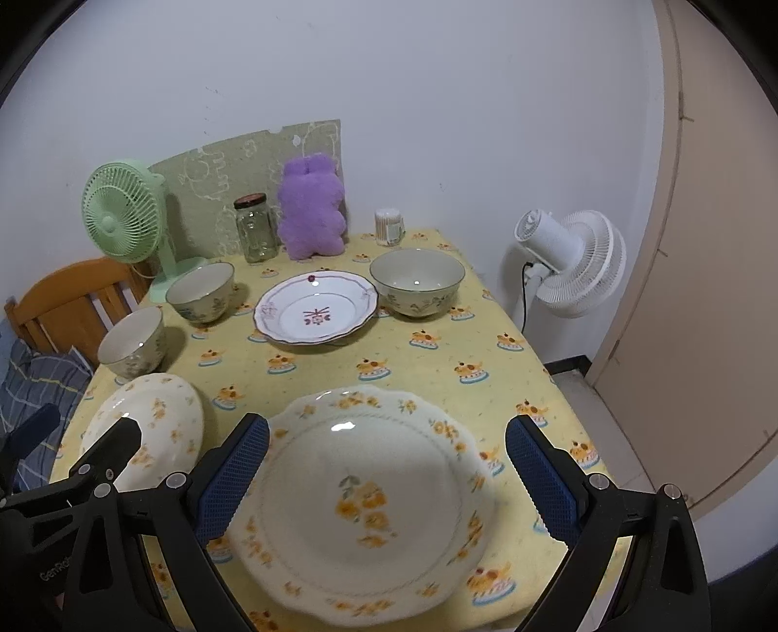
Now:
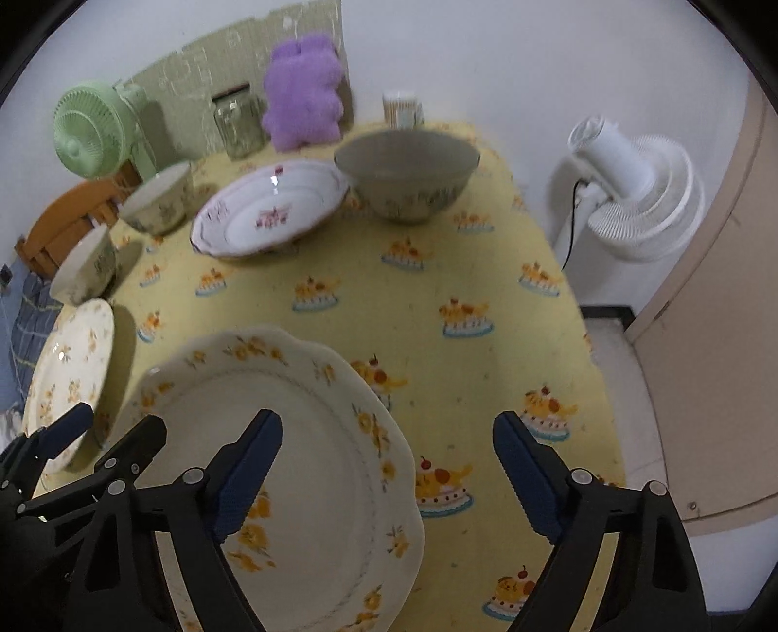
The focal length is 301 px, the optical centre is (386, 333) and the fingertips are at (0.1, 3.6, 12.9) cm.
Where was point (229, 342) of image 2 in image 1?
[333, 397]
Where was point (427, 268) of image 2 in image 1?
[440, 346]
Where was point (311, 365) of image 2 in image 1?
[398, 404]
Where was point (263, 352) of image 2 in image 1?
[361, 401]
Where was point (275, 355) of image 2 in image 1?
[371, 402]
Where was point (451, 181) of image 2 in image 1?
[452, 288]
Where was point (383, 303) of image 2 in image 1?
[419, 370]
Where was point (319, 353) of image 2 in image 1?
[403, 396]
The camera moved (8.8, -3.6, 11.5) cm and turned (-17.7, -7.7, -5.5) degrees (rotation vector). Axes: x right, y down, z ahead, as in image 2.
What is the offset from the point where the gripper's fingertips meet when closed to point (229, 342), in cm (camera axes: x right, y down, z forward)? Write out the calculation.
In image 1: (333, 397)
Lens distortion: too large to triangulate
Depth ~ 17.4 cm
Right of the camera ~ -10.1 cm
Down from the camera ~ 0.6 cm
From the fingertips = (right, down, depth) - fingertips = (-10.1, 0.6, 17.4) - (0.1, 3.6, 12.9) = (-10.2, -3.0, 4.5) cm
Would the fingertips close on that exact spot? no
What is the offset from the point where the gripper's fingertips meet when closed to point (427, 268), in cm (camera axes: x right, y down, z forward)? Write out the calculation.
In image 1: (440, 346)
Lens distortion: small
Without the rotation = (440, 346) rotated by (17.7, 7.7, 5.5) degrees = (489, 258)
Disparity in x = 489 - 427 = 62 px
Pixels from centre = 489 - 386 = 103 px
Depth = (focal length * move right - pixels from centre * move ahead) / disparity = (301 * 8.8 - 103 * 11.5) / 62 = (2648.8 - 1184.5) / 62 = 1464.3 / 62 = 23.6 cm
Right of the camera = (x - centre x) * depth / focal length = (427 - 386) * 23.6 / 301 = 3.2 cm
Down from the camera = (y - centre y) * depth / focal length = (268 - 333) * 23.6 / 301 = -5.1 cm
From the fingertips = (right, down, depth) - fingertips = (3.2, -5.1, 23.6) - (0.1, 3.6, 12.9) = (3.1, -8.7, 10.7) cm
Would the fingertips close on that exact spot? no
